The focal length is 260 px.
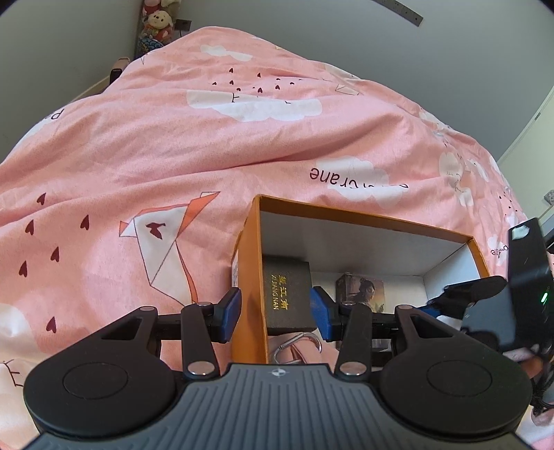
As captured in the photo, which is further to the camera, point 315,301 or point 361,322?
point 315,301

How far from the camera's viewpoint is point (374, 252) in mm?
280

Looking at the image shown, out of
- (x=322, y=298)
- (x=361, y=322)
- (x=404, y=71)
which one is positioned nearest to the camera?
(x=361, y=322)

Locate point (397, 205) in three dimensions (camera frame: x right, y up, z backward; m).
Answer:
(0.190, 0.041, -0.381)

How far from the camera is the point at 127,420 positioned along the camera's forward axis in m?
0.036

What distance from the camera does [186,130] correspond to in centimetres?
29.0

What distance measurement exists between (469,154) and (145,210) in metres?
1.280

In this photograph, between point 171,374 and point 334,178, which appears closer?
point 171,374

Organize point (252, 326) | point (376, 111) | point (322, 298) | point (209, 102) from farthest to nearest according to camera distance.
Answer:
point (376, 111), point (209, 102), point (252, 326), point (322, 298)

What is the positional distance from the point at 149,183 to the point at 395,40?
195.9 centimetres

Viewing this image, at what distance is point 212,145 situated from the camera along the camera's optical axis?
0.294m

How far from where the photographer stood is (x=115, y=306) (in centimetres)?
18.5

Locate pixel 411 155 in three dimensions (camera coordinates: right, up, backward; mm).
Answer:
(253, 144, -430)

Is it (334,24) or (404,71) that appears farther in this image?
(404,71)

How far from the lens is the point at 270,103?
388 mm

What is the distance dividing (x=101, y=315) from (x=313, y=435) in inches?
8.46

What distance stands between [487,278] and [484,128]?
2.413 meters

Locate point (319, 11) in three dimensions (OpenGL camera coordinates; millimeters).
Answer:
(278, 1495, -1259)

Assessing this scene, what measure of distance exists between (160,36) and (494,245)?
2100 millimetres

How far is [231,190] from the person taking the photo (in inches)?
11.46

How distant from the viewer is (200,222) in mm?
263

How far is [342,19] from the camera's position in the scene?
128.6cm

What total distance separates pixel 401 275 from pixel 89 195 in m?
0.417
